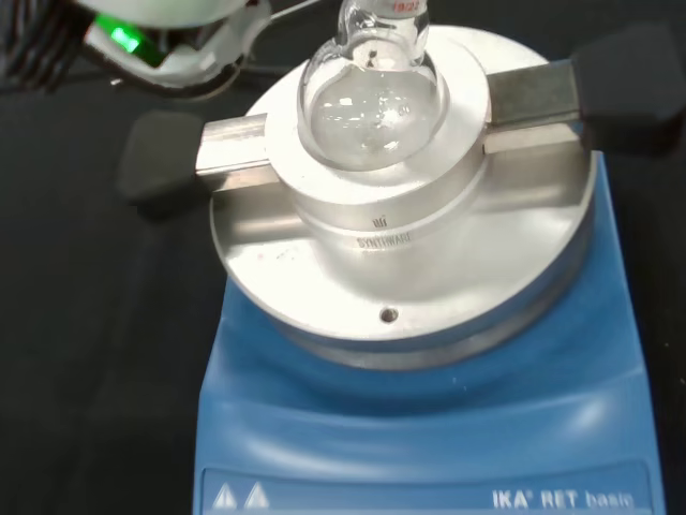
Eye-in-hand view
Looking at the spot at x=95, y=369 and the spot at x=264, y=59, what sits nearer the lens is the spot at x=95, y=369.
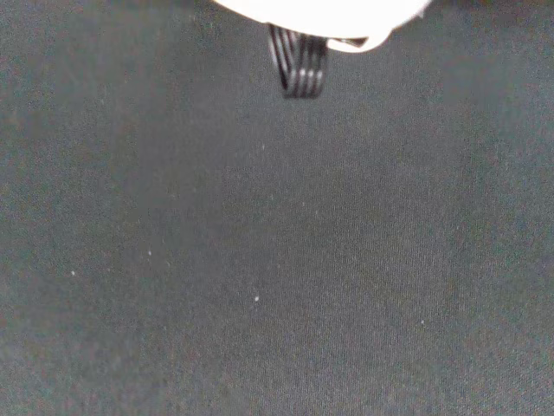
Looking at the spot at x=96, y=64 and the spot at x=327, y=394, what sits nearer the lens is the spot at x=327, y=394.
